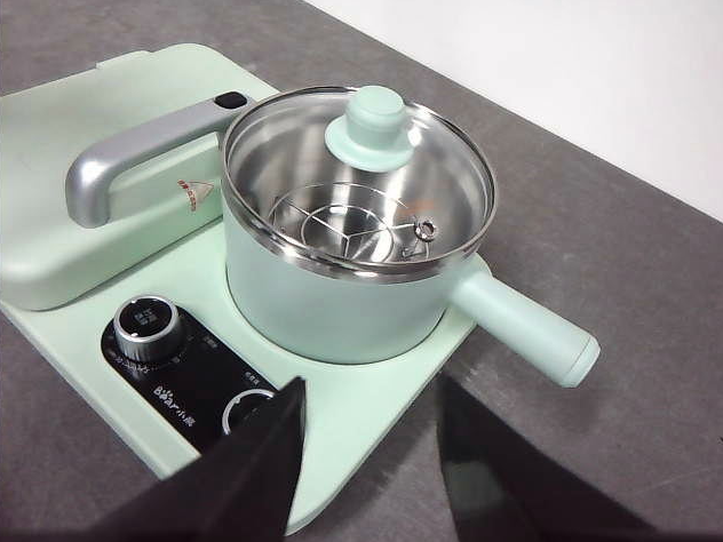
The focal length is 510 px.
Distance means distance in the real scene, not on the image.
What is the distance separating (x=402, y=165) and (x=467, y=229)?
55mm

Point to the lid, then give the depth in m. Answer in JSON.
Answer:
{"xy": [360, 167], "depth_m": 0.270}

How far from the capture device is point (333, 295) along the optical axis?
262 millimetres

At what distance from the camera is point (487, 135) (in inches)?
24.49

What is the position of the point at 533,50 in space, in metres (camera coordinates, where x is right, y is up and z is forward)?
(0.208, 0.266, 0.622)

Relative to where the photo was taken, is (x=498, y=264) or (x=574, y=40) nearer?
(x=498, y=264)

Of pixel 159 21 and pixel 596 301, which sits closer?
pixel 596 301

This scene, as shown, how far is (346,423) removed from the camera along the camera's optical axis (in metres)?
0.29

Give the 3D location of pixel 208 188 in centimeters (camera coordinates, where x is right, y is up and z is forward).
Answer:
(-10.2, 5.5, 34.6)

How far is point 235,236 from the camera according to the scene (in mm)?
280

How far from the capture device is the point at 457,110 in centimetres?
65.0

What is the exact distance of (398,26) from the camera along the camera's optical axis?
0.71 m

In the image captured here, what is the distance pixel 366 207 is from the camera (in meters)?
0.34

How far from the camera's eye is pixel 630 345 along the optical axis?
17.16 inches

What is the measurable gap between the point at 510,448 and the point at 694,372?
1.410 feet

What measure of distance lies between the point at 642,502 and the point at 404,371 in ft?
0.62

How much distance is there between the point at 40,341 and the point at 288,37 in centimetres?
54.7
